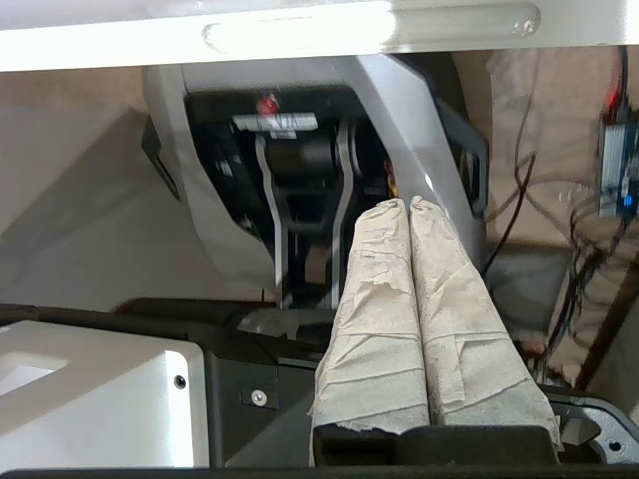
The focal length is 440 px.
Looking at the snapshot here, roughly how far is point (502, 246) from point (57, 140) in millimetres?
1019

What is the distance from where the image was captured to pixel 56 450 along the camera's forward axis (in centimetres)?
26.8

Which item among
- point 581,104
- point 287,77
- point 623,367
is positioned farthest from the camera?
point 623,367

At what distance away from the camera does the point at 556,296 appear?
96.6 centimetres

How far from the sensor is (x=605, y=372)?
38.06 inches

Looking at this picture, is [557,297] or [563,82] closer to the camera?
[563,82]

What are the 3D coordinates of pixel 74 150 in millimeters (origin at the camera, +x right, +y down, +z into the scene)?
(-514, -189, 991)

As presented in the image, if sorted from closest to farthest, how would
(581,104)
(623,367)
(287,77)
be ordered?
1. (287,77)
2. (581,104)
3. (623,367)

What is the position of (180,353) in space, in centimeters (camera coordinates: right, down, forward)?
(-10.2, 8.4, 34.0)

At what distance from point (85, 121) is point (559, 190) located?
104.0 centimetres

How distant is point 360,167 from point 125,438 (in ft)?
1.58

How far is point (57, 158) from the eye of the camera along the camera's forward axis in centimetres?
99.3

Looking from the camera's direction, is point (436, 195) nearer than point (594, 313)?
Yes

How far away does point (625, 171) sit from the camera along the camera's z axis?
70.6 cm

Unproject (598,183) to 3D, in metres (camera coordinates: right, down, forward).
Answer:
(0.516, -0.104, 0.754)

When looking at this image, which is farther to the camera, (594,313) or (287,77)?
(594,313)

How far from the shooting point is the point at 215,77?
2.001 feet

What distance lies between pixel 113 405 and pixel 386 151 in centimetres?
44.6

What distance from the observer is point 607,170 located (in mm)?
718

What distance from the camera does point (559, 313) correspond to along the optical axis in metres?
0.99

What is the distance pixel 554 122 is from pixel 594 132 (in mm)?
71

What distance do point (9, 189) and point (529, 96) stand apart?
1031 millimetres

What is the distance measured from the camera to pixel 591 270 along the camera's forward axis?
0.89 metres
